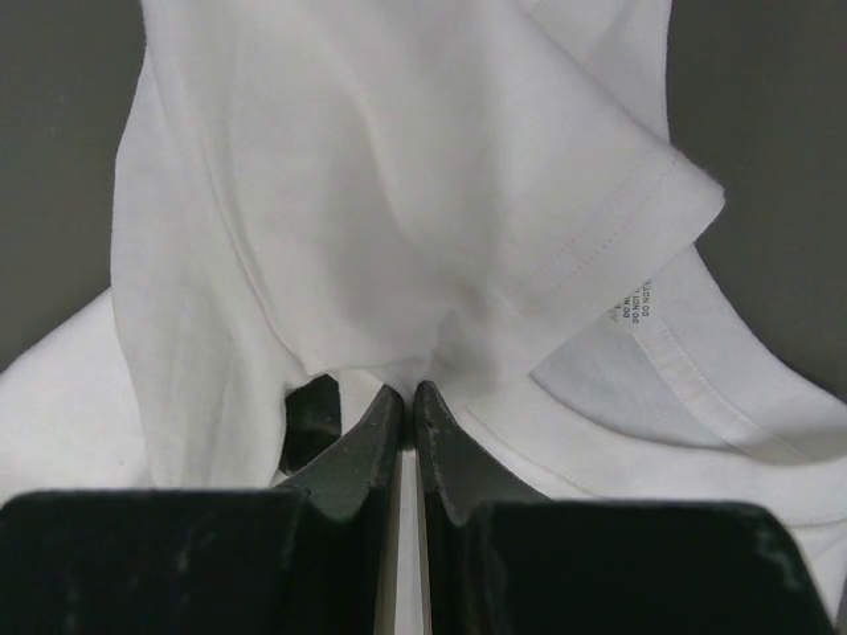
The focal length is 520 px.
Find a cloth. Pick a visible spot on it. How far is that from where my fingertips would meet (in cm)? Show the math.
Where the fingertips would meet: at (410, 392), depth ≈ 14.9 cm
Cloth: at (401, 191), depth ≈ 14.7 cm
Forward = object depth − fingertip depth = 14.7 − 14.9 = -0.2 cm
Right of the fingertips ≈ -0.2 cm
Down from the fingertips ≈ -5.7 cm
Straight-line distance = √(forward² + right² + down²) = √((-0.2)² + (-0.2)² + (-5.7)²) = 5.7 cm
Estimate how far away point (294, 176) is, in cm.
14.7
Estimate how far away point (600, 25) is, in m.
0.133
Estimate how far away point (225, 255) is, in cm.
15.4
